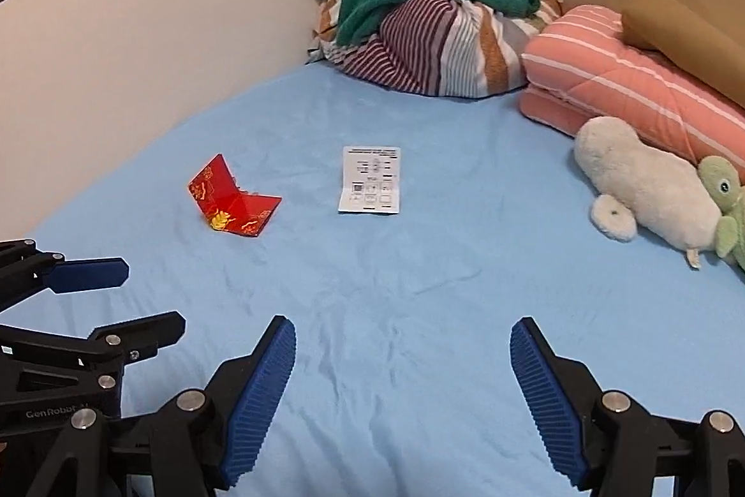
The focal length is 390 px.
Width of the white instruction leaflet please.
[a] 183 mm
[b] 87 mm
=> b
The white plush toy — depth?
[a] 261 mm
[b] 483 mm
=> b
From where this photo was taken, how far away is the white instruction leaflet?
[a] 154 mm
[b] 602 mm
[c] 78 mm
[d] 304 mm
=> b
